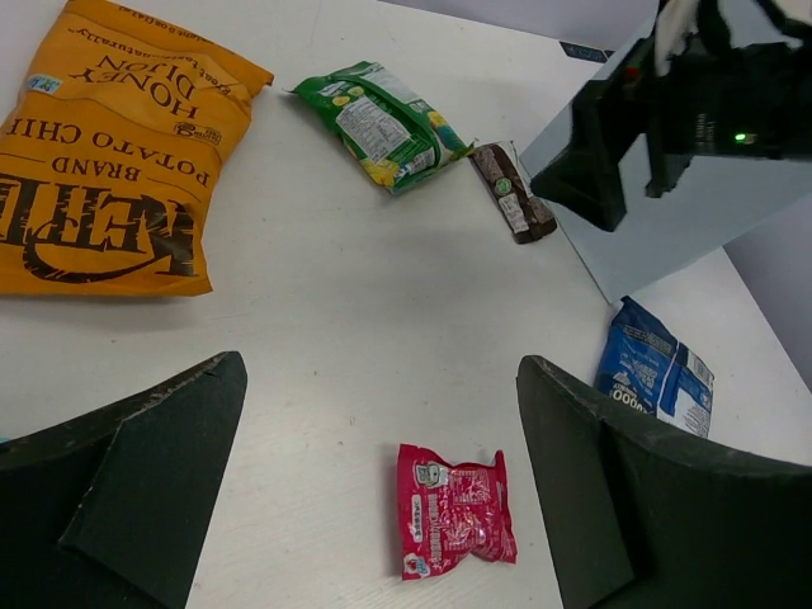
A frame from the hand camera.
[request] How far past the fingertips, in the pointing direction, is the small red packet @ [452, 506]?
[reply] Roughly 1.4 in.
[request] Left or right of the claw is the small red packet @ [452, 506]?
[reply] Right.
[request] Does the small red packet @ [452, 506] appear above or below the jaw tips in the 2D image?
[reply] Below.
